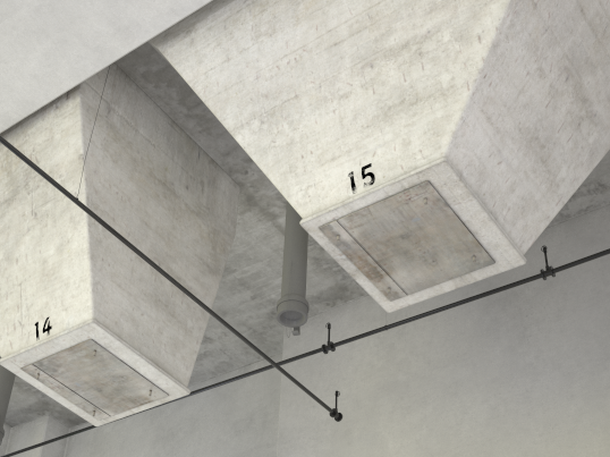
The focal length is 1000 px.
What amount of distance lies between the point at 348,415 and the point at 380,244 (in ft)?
13.8

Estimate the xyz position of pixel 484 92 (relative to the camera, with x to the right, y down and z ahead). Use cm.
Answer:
(113, -85, 660)

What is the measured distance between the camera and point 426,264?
283 inches

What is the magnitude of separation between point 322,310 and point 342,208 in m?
5.31

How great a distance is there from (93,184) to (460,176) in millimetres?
3257

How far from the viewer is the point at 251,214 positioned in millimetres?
10756

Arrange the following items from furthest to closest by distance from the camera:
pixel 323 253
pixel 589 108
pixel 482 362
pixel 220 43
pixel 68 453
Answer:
1. pixel 68 453
2. pixel 323 253
3. pixel 482 362
4. pixel 220 43
5. pixel 589 108

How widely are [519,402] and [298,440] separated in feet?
8.45

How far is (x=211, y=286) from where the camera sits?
9.26 metres

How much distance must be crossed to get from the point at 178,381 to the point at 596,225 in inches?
185

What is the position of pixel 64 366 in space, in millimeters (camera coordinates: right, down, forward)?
(-1999, 1143, 8076)

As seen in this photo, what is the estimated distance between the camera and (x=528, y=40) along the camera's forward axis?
677cm

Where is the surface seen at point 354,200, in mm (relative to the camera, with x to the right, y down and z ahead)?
(320, -180, 6724)

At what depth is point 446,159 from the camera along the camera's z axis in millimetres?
6447

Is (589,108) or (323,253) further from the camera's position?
(323,253)

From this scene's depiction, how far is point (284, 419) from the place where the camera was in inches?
445

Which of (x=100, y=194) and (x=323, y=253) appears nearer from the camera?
(x=100, y=194)

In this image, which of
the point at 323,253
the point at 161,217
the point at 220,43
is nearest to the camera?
the point at 220,43

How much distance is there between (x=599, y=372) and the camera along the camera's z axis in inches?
369

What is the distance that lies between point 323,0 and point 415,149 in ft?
5.03

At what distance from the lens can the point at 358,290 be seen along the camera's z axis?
38.3ft

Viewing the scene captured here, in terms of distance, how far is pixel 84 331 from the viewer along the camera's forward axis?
7.70 m

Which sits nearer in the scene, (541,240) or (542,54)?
(542,54)
